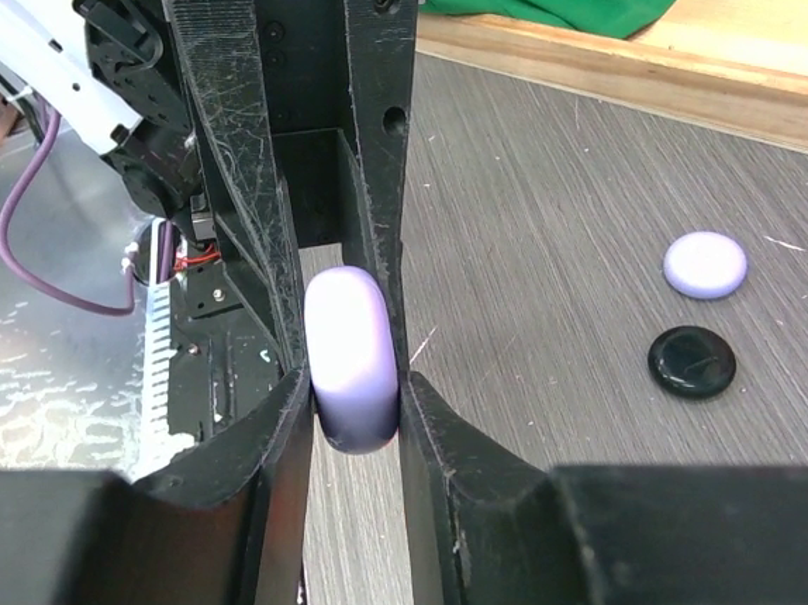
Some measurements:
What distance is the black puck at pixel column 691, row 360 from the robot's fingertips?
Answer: ~28.1 cm
